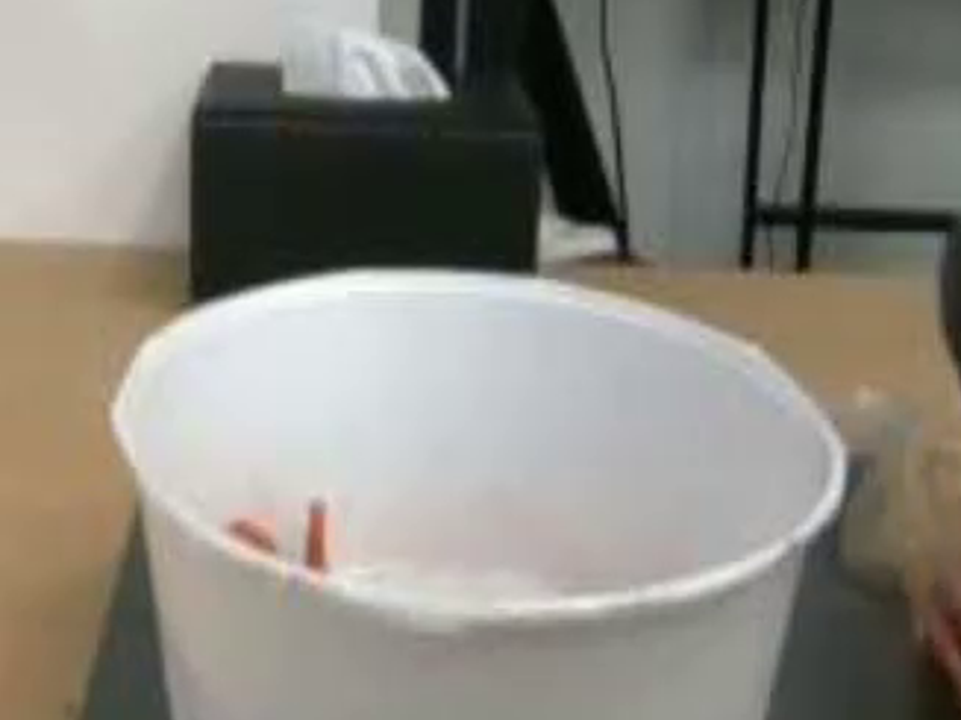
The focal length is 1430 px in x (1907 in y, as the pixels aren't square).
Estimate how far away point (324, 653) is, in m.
0.382
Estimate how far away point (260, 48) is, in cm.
92.8
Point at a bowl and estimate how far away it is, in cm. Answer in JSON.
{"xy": [486, 612], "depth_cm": 36.5}
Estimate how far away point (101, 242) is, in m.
0.951
